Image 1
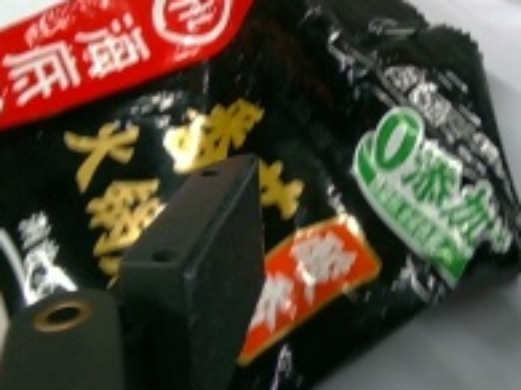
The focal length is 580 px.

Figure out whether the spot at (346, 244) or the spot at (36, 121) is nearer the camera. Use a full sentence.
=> In this photo, of the spot at (36, 121) and the spot at (346, 244), the one closer to the camera is the spot at (346, 244).
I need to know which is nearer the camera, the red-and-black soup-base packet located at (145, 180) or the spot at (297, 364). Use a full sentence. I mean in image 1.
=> Out of the red-and-black soup-base packet located at (145, 180) and the spot at (297, 364), closest to the camera is the spot at (297, 364).
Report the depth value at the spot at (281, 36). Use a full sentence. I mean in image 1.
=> Measured from the camera, the spot at (281, 36) is 143 mm away.
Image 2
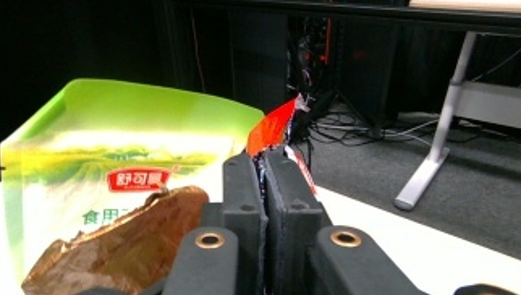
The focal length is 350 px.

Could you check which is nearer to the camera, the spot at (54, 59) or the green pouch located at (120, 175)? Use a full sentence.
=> The nearer to the camera, of the spot at (54, 59) and the green pouch located at (120, 175), is the green pouch located at (120, 175).
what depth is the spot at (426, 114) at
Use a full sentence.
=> The distance between the lens and the spot at (426, 114) is 1989 mm.
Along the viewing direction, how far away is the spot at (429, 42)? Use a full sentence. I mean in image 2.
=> The spot at (429, 42) is at a depth of 1825 mm.
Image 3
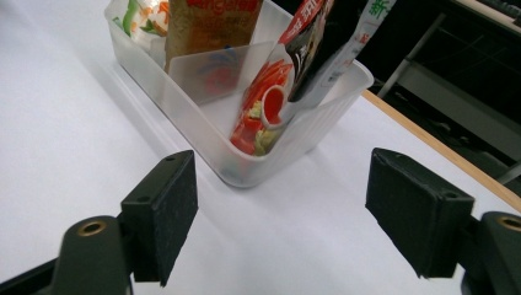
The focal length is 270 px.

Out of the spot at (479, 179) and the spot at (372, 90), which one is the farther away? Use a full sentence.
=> Of the pair the spot at (479, 179) and the spot at (372, 90), the one farther out is the spot at (372, 90).
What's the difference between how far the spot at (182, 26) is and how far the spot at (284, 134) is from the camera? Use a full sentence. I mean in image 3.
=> The depth of the spot at (182, 26) exceeds that of the spot at (284, 134) by 33 mm.
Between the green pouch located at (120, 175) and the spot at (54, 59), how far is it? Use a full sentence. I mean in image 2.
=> The straight-line distance between the spot at (54, 59) and the green pouch located at (120, 175) is 1008 mm.
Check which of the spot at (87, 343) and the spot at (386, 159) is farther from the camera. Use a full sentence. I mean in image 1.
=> Between the spot at (87, 343) and the spot at (386, 159), the greater distance from the camera belongs to the spot at (386, 159).
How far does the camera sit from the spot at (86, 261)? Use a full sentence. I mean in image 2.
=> The range from the camera to the spot at (86, 261) is 129 mm.
